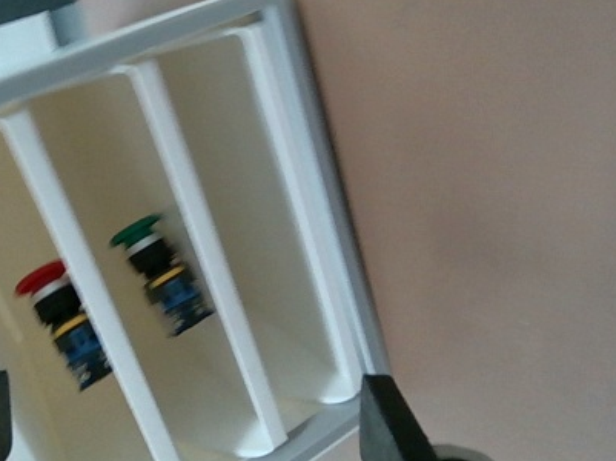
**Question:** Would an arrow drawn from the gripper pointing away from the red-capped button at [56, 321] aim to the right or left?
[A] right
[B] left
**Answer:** A

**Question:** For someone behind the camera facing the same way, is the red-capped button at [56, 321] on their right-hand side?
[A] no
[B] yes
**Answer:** A

